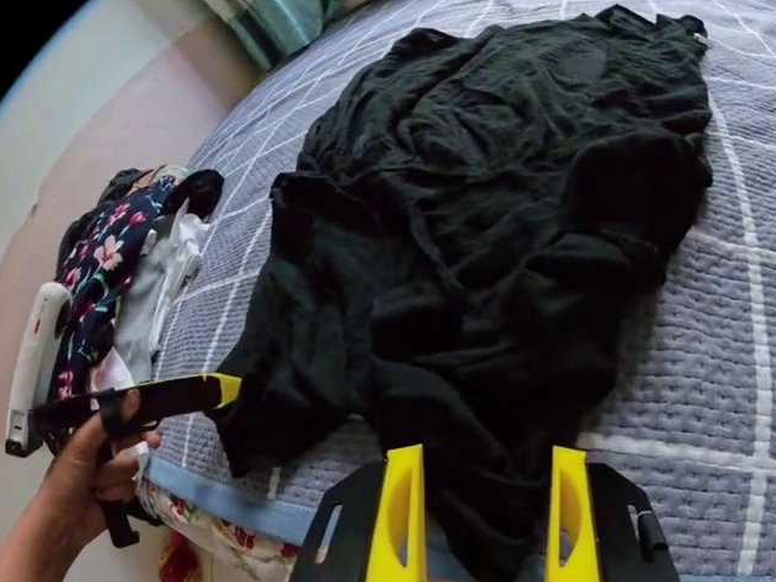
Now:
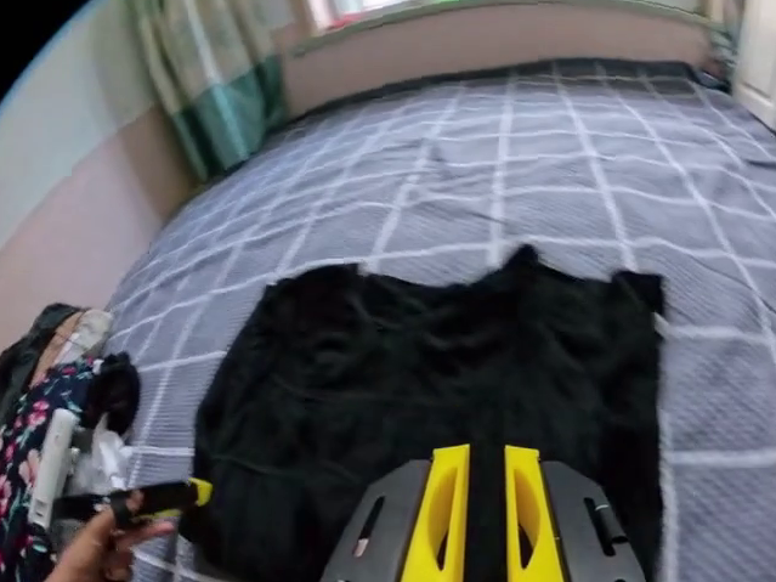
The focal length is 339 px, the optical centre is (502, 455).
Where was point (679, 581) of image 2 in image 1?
[749, 212]
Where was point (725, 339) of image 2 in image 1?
[773, 93]
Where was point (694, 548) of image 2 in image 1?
[759, 193]
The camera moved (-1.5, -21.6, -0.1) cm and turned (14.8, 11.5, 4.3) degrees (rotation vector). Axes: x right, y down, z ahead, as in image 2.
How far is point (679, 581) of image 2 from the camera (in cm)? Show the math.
In image 1: (749, 212)
Lens distortion: too large to triangulate
Estimated depth ≈ 22.2 cm
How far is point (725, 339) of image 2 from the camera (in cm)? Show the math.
In image 1: (773, 93)
Lens distortion: too large to triangulate
Estimated depth ≈ 28.5 cm
